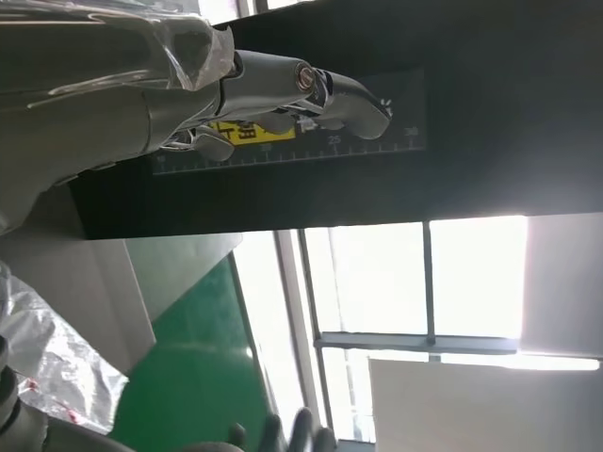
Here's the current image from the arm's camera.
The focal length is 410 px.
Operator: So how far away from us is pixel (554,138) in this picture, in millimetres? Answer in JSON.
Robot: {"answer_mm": 238}
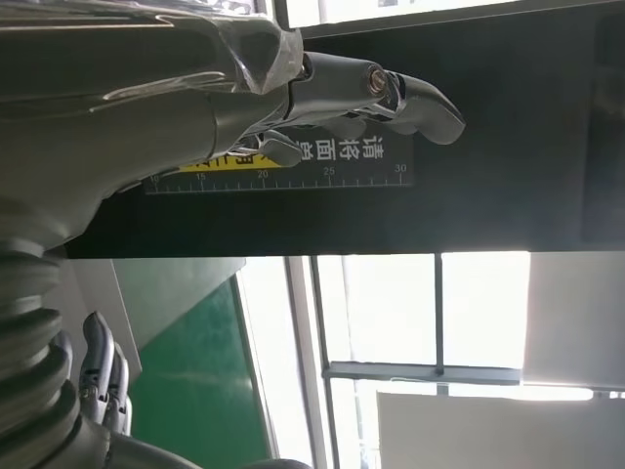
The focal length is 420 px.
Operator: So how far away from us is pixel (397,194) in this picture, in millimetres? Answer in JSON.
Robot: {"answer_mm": 282}
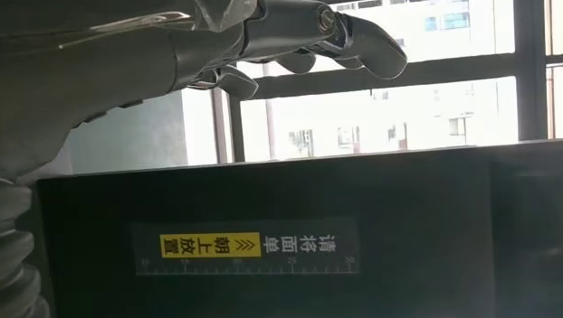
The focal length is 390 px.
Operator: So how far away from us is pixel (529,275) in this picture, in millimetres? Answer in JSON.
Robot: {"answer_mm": 290}
